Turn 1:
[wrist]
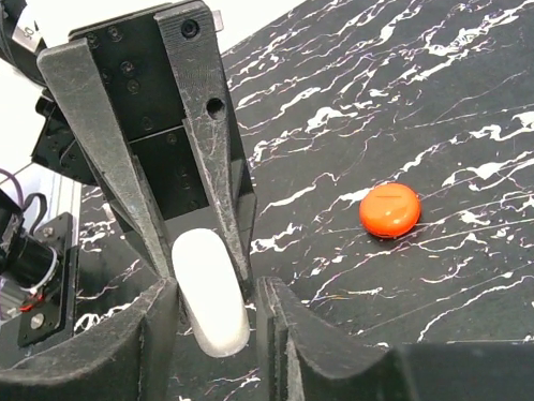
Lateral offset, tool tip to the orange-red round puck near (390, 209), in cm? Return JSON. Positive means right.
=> {"right_cm": 13.5}
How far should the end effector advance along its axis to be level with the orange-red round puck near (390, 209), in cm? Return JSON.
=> {"estimate_cm": 15.3}
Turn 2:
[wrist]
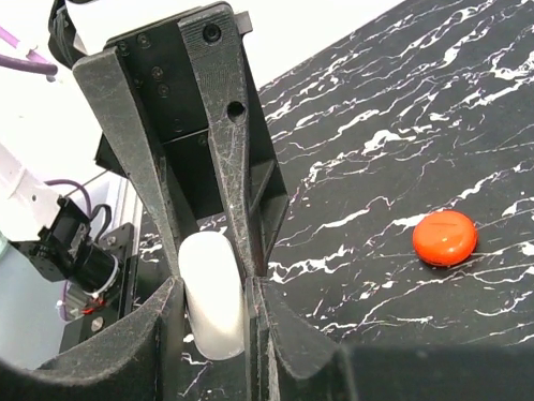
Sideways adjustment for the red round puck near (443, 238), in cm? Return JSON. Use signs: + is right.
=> {"right_cm": 17.5}
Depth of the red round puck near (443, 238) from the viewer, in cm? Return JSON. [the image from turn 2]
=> {"estimate_cm": 34.0}
